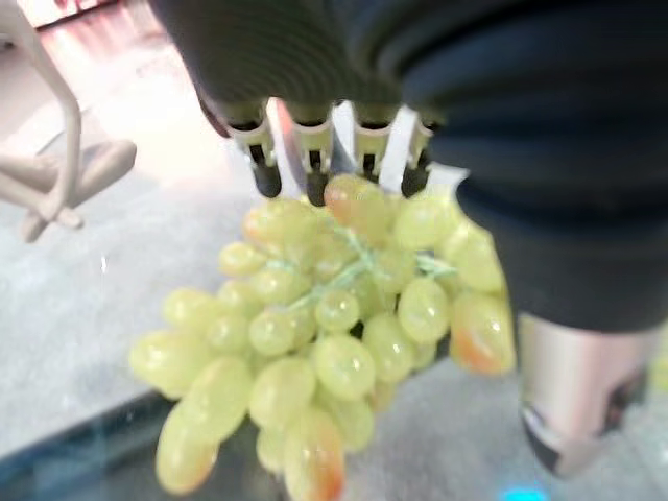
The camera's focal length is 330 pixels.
Q1. Camera-to-point at (x=217, y=396) range?
1) 25.2cm 2) 11.5cm
A1. 2) 11.5cm

Q2. Camera-to-point at (x=267, y=293) range?
1) 15.2cm 2) 9.2cm 3) 25.3cm
A2. 1) 15.2cm

Q3. Camera-to-point at (x=331, y=252) range?
1) 15.3cm 2) 9.3cm
A3. 1) 15.3cm

Q4. Camera-to-point at (x=243, y=326) range?
1) 14.7cm 2) 8.5cm 3) 25.5cm 4) 44.1cm
A4. 1) 14.7cm

